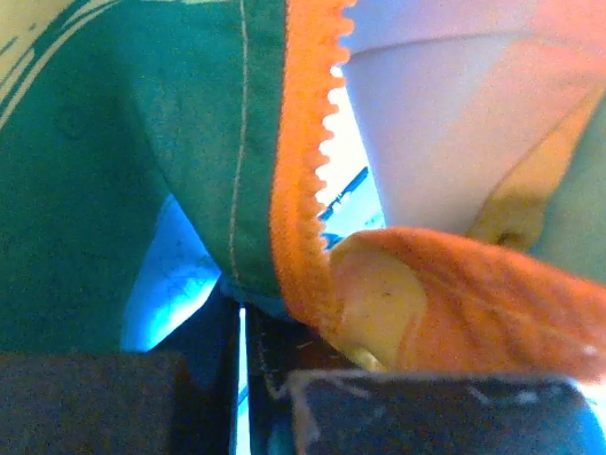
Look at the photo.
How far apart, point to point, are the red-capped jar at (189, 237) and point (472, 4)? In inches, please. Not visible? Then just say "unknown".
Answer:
unknown
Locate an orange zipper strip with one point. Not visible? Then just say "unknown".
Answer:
(303, 151)
